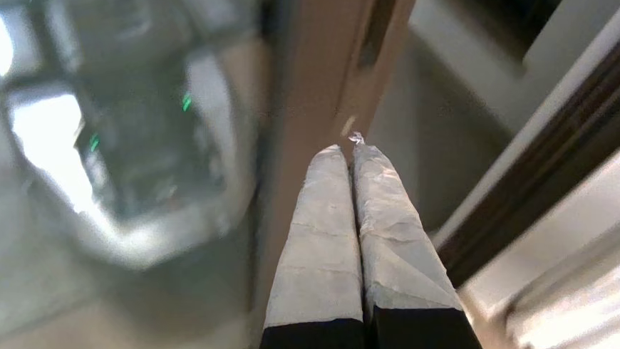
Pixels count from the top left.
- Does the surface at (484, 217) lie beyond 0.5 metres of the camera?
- yep
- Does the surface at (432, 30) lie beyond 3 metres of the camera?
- nope
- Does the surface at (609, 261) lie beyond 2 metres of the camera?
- nope
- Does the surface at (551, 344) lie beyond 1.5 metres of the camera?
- nope
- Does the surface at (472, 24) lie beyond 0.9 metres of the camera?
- yep
